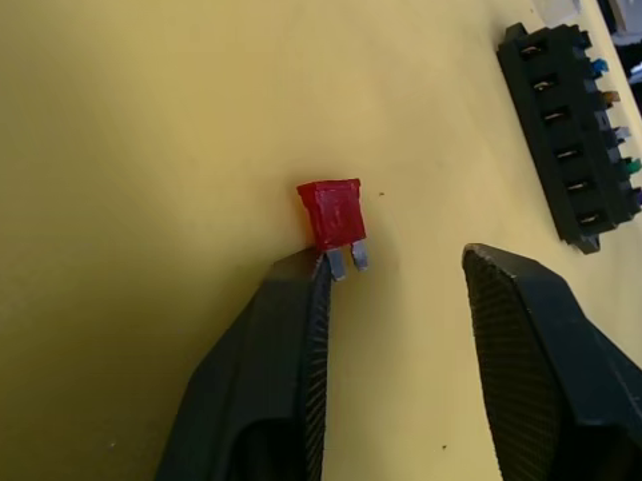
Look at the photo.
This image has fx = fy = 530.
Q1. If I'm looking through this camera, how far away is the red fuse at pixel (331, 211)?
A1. 0.102 m

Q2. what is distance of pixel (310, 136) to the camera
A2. 0.110 m

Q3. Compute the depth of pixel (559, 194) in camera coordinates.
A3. 0.222 m

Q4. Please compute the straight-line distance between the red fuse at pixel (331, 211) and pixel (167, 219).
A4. 0.033 m

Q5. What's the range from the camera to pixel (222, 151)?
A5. 0.093 m

